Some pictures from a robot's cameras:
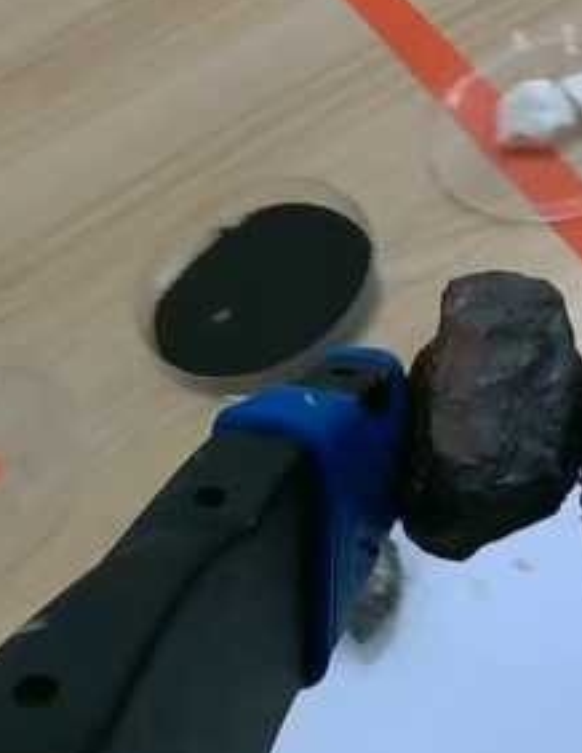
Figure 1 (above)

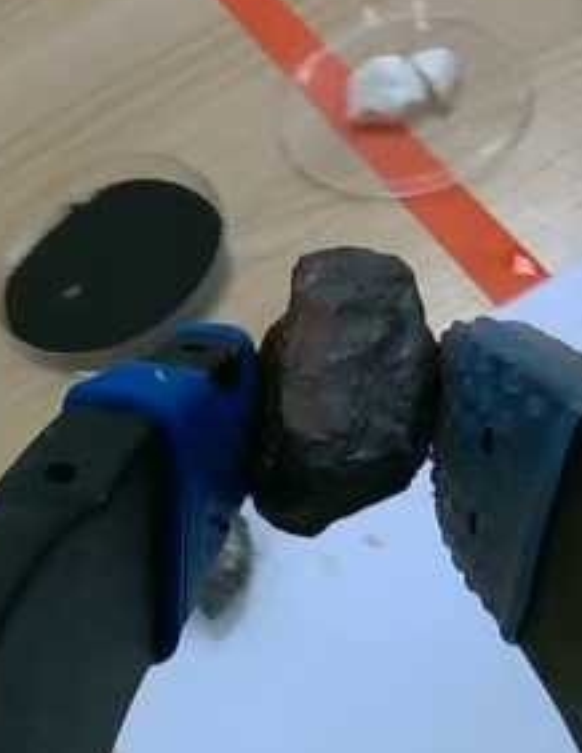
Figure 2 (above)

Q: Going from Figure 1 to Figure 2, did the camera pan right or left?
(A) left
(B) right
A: B
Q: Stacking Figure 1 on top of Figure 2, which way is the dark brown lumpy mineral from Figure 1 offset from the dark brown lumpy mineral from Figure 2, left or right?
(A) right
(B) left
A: A
